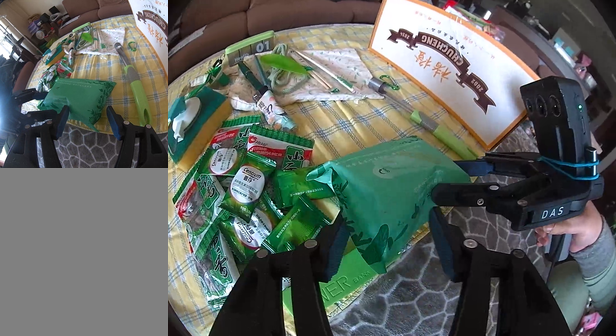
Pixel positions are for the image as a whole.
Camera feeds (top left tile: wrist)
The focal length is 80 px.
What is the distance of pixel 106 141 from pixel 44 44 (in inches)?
70.54

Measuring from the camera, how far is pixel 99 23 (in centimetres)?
31.7

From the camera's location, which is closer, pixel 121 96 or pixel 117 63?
pixel 121 96

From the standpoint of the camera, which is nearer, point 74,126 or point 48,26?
point 74,126

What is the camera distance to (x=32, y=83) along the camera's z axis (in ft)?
1.220

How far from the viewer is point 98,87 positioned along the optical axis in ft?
0.405

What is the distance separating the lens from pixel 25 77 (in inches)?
27.67

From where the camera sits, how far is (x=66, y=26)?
2.760 feet

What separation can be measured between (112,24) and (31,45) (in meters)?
1.707

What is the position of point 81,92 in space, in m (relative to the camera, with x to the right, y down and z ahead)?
(-0.004, 0.013, 0.123)

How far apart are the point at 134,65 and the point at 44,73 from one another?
323mm

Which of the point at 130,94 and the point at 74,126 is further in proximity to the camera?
the point at 74,126

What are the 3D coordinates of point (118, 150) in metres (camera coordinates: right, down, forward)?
(0.053, 0.104, 0.084)

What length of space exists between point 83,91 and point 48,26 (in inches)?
75.52

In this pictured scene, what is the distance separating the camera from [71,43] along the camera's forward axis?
1.017ft

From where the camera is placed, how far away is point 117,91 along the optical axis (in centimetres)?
13.5

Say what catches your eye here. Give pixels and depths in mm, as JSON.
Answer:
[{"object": "green pack", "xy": [81, 95], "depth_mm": 119}]

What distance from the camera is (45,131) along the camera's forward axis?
5.9cm
